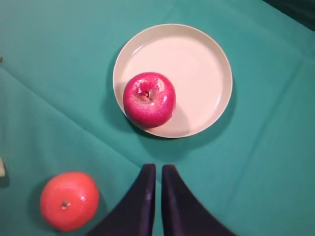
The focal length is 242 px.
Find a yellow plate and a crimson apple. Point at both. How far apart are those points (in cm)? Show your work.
Yellow plate: pixel (197, 63), depth ≈ 39.6 cm
Crimson apple: pixel (148, 100), depth ≈ 31.3 cm
Offset in the image plane ≈ 10.0 cm
Depth offset = 39.6 - 31.3 = 8.3 cm
Total distance = √(offset in the image plane² + depth offset²) = √(10.0² + 8.3²) = 13.0 cm
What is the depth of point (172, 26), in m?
0.39
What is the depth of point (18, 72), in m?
0.39
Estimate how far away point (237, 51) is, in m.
0.41
